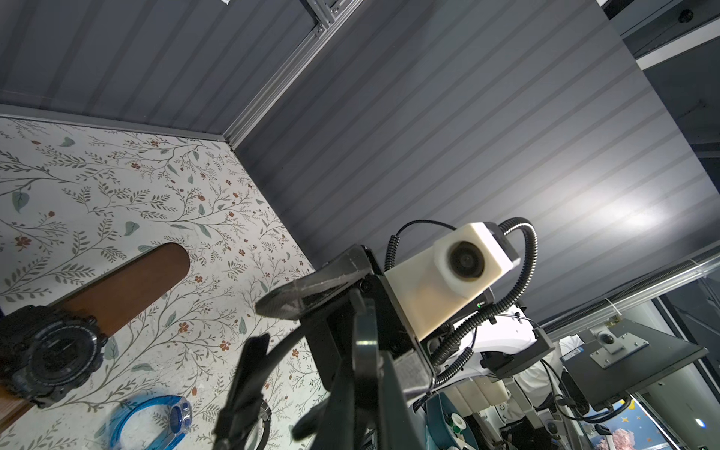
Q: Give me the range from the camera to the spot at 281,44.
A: 67.8 cm.
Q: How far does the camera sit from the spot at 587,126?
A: 61.2 cm.
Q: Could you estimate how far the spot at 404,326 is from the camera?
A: 15.8 cm.
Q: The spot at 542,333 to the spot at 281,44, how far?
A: 83.7 cm.
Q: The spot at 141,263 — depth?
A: 26.4 cm.
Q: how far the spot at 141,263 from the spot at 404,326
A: 27.8 cm.
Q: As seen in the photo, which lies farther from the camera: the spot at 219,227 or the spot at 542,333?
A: The spot at 219,227.
